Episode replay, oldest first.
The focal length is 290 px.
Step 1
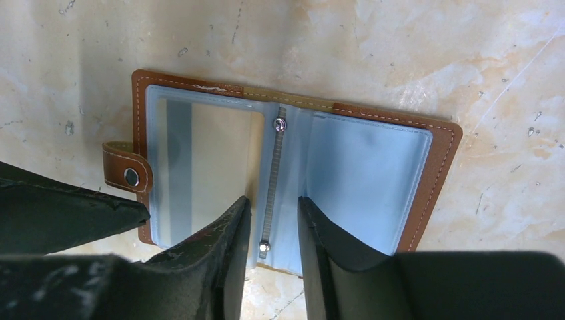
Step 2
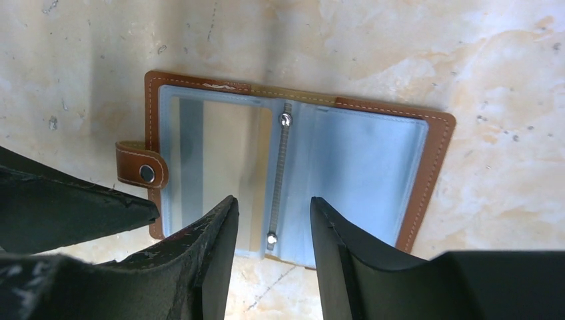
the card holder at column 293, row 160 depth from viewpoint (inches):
6.3
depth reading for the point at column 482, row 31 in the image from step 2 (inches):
5.1
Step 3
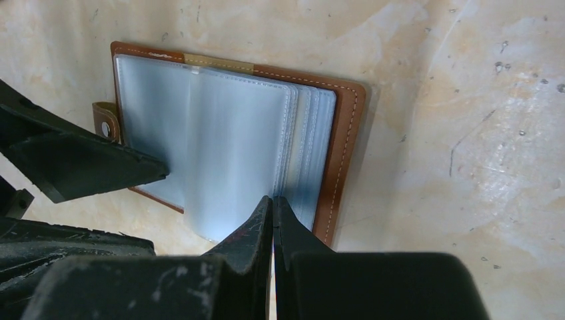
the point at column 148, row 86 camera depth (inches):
6.8
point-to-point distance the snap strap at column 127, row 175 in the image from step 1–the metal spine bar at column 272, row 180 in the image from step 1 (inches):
2.9
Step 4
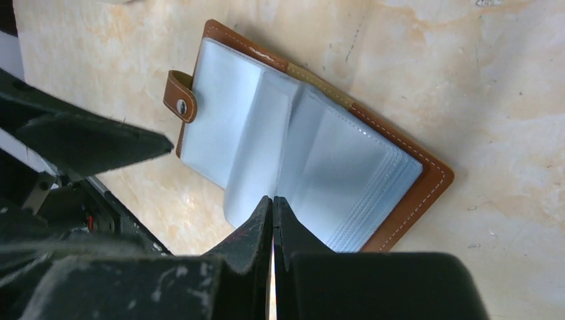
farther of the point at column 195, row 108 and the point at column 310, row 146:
point at column 195, row 108
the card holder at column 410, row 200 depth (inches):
5.2
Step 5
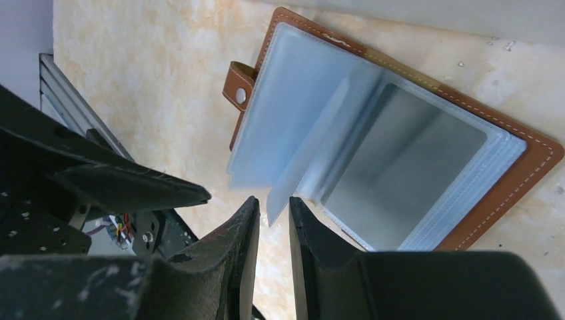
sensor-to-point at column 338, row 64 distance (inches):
5.8
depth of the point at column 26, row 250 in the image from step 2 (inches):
5.4
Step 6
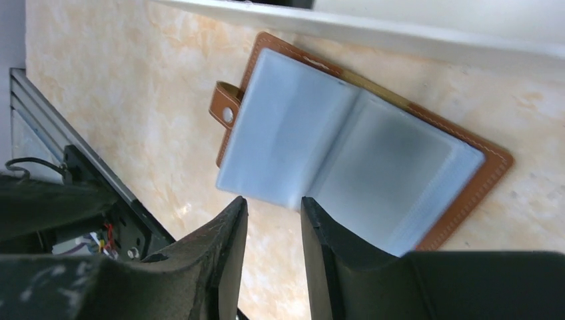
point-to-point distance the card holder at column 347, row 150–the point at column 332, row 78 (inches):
1.7
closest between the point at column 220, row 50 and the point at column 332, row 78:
point at column 332, row 78
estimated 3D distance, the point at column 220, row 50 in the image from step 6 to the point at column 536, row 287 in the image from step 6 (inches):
9.2
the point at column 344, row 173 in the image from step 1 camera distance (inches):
5.7
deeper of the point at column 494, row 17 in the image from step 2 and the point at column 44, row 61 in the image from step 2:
point at column 44, row 61 in the image from step 2
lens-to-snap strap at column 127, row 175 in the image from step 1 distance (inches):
5.8
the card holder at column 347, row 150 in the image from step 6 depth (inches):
6.8
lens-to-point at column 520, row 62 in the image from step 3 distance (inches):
4.1
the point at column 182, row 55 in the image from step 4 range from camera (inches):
8.9
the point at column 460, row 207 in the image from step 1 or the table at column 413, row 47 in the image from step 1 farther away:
point at column 460, row 207 in the image from step 1
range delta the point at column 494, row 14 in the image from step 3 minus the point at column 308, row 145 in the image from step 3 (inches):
-1.5
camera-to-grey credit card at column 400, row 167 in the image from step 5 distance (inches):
6.1
